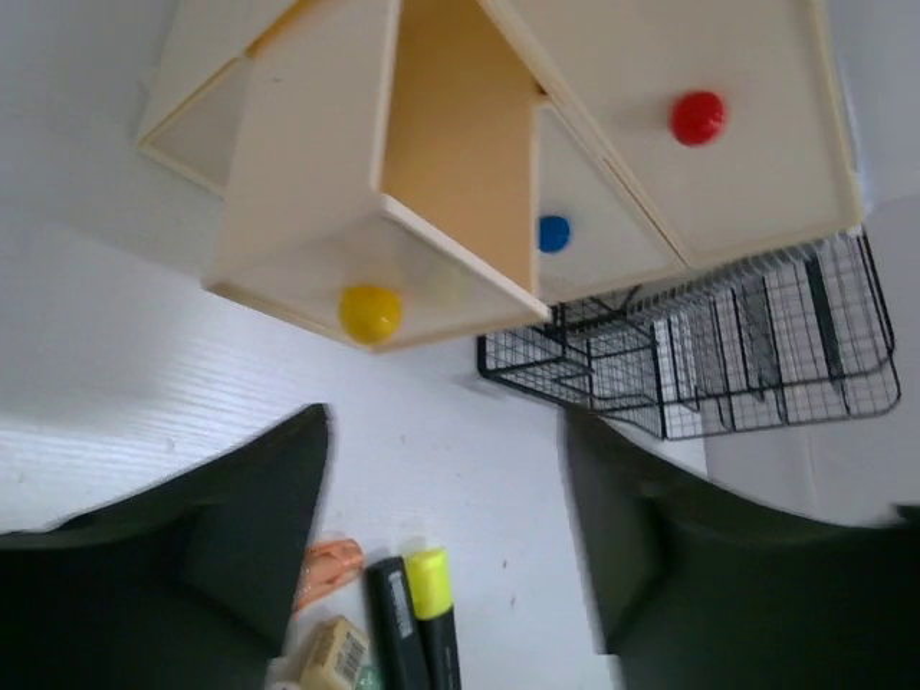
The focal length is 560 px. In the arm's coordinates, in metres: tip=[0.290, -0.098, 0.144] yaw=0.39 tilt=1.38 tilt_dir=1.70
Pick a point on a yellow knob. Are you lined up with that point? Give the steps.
Yellow knob: at (368, 308)
Where the gripper would land if it went straight down: (180, 468)
Error right in the image ~ -0.012 m, after correcting for the viewing angle (in raw pixels, the point is right of the landing spot)
Error up in the image ~ 0.031 m
Image right, in the arm's axes = (cos(yaw), sin(yaw)) = (cos(0.39), sin(0.39)) = (0.925, 0.380)
Image up, in the arm's axes = (-sin(yaw), cos(yaw)) = (-0.380, 0.925)
Move = error right * image right + error up * image up = -0.012 * (0.925, 0.380) + 0.031 * (-0.380, 0.925) = (-0.023, 0.024) m
New position = tip + move = (0.290, -0.098) + (-0.023, 0.024) = (0.267, -0.074) m
Distance to move = sqrt((-0.023)**2 + 0.024**2) = 0.033 m
Lined up (within 0.02 m)? 0.033 >= 0.02, so no
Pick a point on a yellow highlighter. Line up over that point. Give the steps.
Yellow highlighter: at (426, 567)
Where the gripper would land if it went straight down: (180, 468)
Error right in the image ~ 0.142 m
Error up in the image ~ -0.039 m
Image right, in the arm's axes = (cos(yaw), sin(yaw)) = (cos(0.39), sin(0.39)) = (0.925, 0.380)
Image up, in the arm's axes = (-sin(yaw), cos(yaw)) = (-0.380, 0.925)
Move = error right * image right + error up * image up = 0.142 * (0.925, 0.380) + (-0.039) * (-0.380, 0.925) = (0.146, 0.018) m
New position = tip + move = (0.290, -0.098) + (0.146, 0.018) = (0.436, -0.080) m
Distance to move = sqrt(0.146**2 + 0.018**2) = 0.147 m
Already lined up (within 0.02 m)? 0.147 >= 0.02, so no
